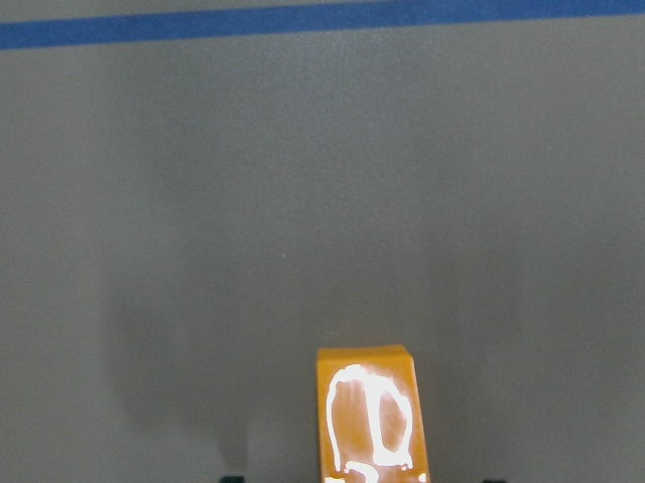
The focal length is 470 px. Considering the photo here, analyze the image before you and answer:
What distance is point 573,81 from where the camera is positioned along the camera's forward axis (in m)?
0.17

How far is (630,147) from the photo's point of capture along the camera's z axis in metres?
0.17

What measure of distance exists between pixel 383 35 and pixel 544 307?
0.379 ft

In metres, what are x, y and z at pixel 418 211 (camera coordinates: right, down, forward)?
(0.035, -0.010, 0.170)

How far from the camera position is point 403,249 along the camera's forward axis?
16.9cm

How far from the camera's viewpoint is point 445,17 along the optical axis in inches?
6.74

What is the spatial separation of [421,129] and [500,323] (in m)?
0.08

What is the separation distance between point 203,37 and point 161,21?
0.02m

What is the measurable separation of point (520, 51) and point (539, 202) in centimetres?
5.6

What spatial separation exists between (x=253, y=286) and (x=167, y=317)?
0.03 metres

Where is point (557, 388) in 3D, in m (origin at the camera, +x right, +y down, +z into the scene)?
(0.085, 0.054, 0.168)

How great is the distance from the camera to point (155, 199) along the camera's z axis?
0.558 feet

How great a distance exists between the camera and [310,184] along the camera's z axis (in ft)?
0.56

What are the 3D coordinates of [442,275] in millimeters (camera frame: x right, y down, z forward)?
(43, 13, 169)

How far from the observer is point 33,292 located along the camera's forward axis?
169 mm

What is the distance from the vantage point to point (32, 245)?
0.557ft

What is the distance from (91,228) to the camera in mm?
170

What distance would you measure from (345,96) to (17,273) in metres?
0.14
